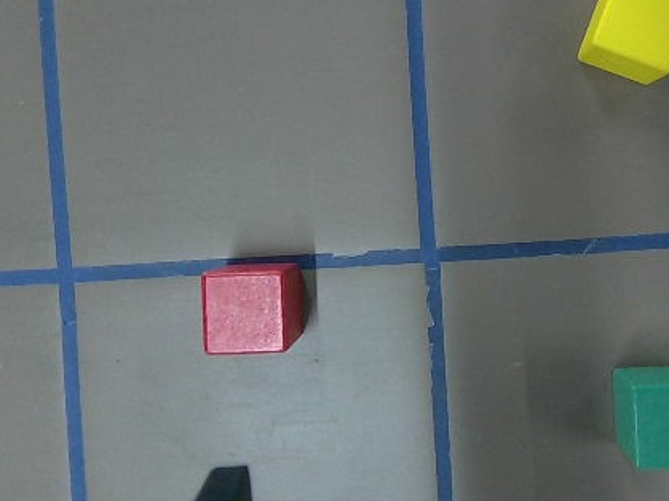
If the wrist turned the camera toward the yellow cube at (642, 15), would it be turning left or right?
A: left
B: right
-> B: right
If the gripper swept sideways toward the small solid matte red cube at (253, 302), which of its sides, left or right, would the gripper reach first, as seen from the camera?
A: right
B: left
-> A: right
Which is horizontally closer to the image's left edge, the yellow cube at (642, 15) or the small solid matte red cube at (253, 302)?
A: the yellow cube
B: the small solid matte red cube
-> B: the small solid matte red cube
